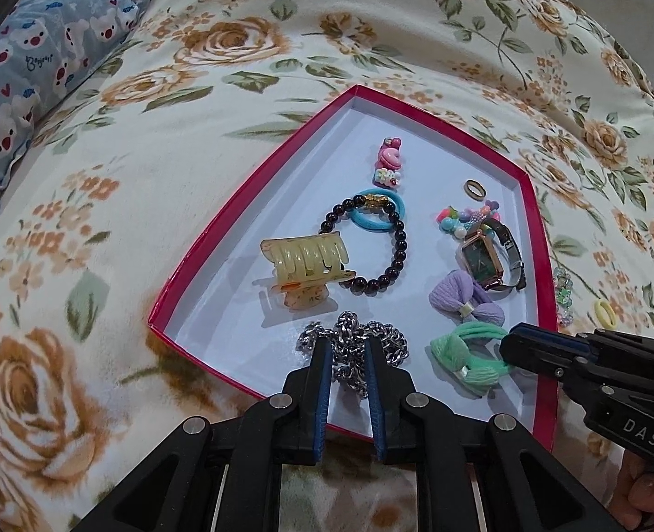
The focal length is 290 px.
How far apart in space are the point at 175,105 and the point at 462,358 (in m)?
0.371

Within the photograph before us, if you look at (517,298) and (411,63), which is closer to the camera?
(517,298)

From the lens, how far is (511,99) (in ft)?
1.389

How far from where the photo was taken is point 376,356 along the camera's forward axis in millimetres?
103

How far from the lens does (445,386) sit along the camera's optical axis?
0.454ft

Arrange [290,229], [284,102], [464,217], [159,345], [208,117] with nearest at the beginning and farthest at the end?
1. [159,345]
2. [290,229]
3. [464,217]
4. [208,117]
5. [284,102]

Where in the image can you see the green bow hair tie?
[468,360]

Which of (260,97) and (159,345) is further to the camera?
(260,97)

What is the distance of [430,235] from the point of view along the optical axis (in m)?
0.196

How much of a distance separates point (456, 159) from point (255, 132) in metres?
0.202

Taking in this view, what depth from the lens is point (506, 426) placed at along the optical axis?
59mm

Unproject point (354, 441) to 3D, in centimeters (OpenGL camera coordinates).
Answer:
(1.1, -8.1, -11.4)

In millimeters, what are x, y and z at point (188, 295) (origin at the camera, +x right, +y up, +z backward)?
(-68, -14, -129)

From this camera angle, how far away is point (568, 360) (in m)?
0.098

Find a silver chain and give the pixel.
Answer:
(356, 341)

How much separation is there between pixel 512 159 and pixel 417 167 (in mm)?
192

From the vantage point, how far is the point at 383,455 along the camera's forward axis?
6.4 cm

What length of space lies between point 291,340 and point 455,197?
0.187 m

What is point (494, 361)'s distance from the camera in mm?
134
